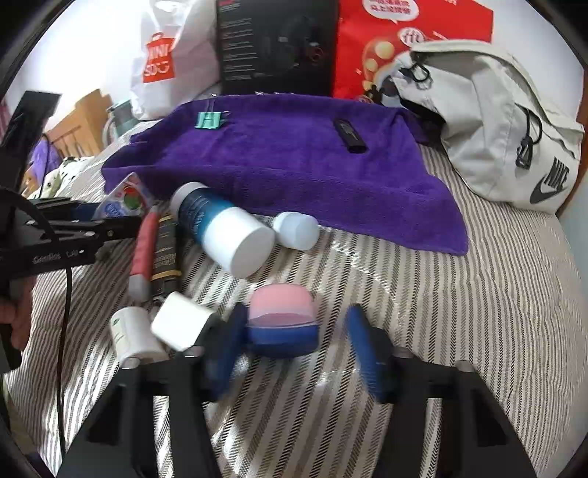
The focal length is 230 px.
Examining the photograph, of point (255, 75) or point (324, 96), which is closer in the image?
point (324, 96)

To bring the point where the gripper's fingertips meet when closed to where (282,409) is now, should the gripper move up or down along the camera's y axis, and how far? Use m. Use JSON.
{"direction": "down", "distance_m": 0.042}

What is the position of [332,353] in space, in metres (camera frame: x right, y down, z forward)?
(0.017, 0.054, 0.109)

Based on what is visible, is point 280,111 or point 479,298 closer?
point 479,298

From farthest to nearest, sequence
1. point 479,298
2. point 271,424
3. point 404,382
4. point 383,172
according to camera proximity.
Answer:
point 383,172 → point 479,298 → point 271,424 → point 404,382

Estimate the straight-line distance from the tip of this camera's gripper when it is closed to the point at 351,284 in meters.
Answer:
0.035

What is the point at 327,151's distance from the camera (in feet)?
0.723

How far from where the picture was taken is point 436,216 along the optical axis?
133mm

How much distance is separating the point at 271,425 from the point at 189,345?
5.6 cm

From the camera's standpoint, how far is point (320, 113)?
0.886 feet

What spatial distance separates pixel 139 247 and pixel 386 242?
0.589 feet

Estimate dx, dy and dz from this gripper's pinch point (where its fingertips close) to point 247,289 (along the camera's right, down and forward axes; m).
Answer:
(-0.032, -0.013, 0.003)

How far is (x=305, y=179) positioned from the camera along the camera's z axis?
0.456 feet

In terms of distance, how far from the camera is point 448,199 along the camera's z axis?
0.436ft

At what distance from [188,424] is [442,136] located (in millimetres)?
321

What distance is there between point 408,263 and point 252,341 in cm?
11.2

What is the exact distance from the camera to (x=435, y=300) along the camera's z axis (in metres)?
0.125

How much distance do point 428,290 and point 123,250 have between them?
0.237 meters

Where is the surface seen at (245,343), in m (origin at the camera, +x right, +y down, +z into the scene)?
(-0.025, 0.044, 0.098)

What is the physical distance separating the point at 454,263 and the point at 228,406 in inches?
6.95

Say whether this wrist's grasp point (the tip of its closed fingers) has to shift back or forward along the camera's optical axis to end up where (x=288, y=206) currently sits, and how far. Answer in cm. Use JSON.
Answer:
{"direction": "forward", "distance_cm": 2.7}

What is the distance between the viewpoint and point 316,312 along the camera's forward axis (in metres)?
0.124

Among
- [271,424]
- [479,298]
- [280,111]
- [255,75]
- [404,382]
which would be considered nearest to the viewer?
[404,382]

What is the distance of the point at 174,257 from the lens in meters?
0.136

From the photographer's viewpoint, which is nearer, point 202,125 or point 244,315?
point 244,315

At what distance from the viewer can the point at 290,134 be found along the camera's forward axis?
0.247m

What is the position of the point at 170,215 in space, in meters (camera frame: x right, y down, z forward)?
(-0.103, -0.028, 0.160)
